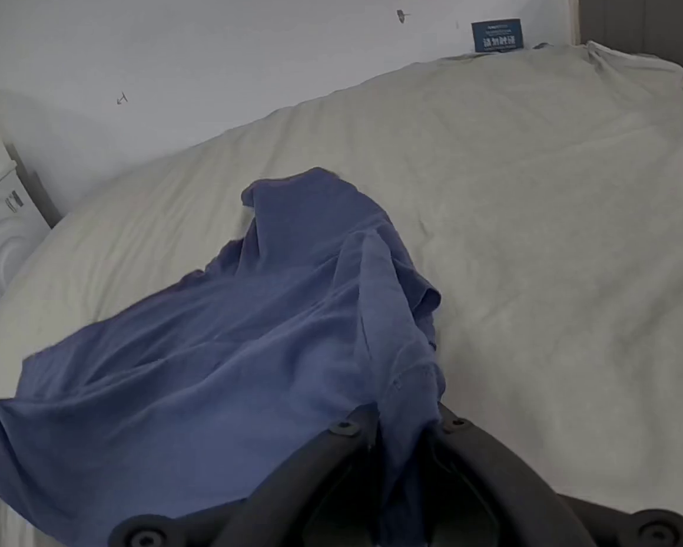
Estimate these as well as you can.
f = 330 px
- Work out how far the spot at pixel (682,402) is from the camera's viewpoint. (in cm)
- Depth: 12.2 cm.
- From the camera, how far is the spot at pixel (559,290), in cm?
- I'd say 21.7 cm.
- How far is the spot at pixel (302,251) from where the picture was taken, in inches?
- That's 12.0 in.
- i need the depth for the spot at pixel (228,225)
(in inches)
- Looks like 17.7 in.
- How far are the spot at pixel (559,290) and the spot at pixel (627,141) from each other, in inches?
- Approximately 11.4 in.
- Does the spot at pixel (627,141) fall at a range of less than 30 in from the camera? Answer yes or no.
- yes
